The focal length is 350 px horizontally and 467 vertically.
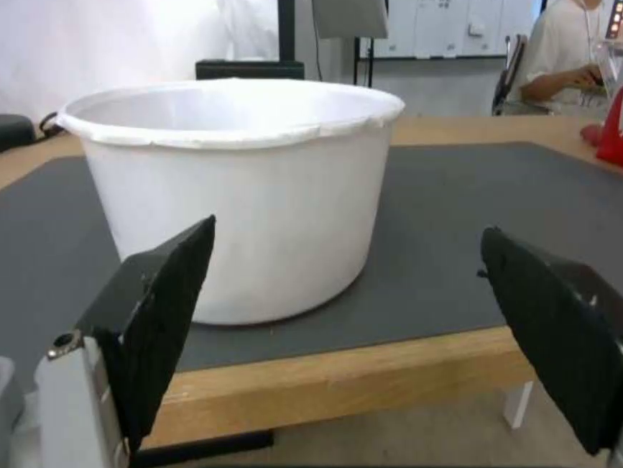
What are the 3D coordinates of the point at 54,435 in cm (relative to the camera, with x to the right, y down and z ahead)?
(-4.5, 2.7, 6.2)

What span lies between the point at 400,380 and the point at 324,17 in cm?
201.1

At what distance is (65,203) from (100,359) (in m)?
0.380

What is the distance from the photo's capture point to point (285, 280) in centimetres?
22.0

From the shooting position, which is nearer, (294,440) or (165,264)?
(165,264)

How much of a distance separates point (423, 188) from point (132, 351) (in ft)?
1.306

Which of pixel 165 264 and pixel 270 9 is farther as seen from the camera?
pixel 270 9

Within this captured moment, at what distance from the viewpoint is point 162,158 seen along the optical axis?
6.97 inches

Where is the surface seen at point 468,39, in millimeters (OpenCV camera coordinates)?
(1302, -1207, 2854)

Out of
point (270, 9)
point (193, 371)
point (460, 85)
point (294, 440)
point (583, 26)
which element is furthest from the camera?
point (460, 85)

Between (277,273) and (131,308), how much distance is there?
5.23 inches

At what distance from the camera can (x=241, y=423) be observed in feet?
0.652

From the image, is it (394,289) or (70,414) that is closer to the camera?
(70,414)

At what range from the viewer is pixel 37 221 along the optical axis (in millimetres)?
346

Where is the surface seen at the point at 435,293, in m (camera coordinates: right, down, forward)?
(0.093, 0.034, 0.259)

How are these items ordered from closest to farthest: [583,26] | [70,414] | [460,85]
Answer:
[70,414] → [583,26] → [460,85]

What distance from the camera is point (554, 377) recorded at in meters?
0.088

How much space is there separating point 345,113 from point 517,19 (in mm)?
3345

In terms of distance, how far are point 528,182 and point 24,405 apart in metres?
0.522

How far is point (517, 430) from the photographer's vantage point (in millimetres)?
1150

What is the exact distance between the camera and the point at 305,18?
8.986 feet

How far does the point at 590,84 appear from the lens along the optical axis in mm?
1517

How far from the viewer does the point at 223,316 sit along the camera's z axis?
0.728ft
